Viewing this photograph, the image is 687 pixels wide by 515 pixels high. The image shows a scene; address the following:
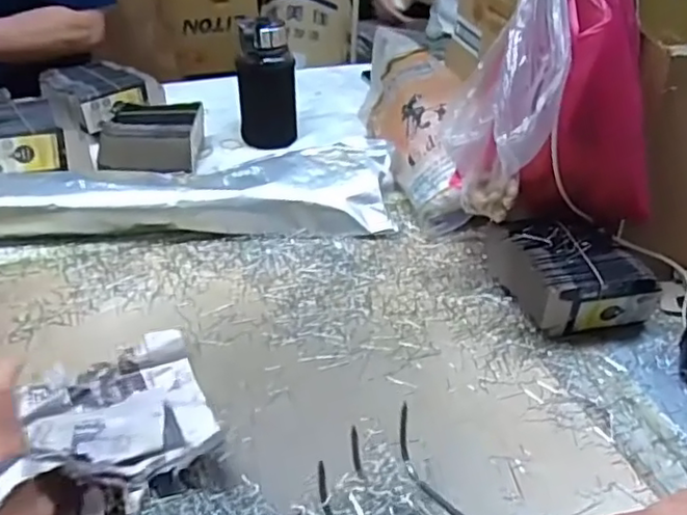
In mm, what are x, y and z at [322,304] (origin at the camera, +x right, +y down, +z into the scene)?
(-19, 50, 691)

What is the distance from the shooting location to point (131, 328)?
65.8 cm

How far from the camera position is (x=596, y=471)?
1.678ft

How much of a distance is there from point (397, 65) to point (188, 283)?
1.417ft

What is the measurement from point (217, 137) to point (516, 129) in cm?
55.5

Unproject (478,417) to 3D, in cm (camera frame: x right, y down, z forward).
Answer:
(12.2, 14.3, 56.5)

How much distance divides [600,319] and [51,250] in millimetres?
604

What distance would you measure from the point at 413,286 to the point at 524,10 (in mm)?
307

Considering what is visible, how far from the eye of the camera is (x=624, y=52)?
0.57 m

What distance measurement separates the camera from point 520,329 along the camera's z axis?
65.0cm

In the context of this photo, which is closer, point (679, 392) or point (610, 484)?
point (610, 484)

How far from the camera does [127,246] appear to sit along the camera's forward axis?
77.7 cm

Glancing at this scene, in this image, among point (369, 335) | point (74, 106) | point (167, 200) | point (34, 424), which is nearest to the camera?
point (34, 424)

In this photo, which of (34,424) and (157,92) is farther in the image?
(157,92)

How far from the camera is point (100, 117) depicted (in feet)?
3.16

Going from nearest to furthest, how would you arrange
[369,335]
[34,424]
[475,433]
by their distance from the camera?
[34,424], [475,433], [369,335]

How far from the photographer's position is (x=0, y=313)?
68.2 centimetres

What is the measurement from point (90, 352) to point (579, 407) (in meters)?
0.45

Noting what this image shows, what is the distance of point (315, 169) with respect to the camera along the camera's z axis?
0.80m

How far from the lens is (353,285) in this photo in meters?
0.72

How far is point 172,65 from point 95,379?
169.7cm

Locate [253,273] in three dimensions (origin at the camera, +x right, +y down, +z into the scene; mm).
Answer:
(-97, 18, 735)

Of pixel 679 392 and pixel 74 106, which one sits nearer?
pixel 679 392
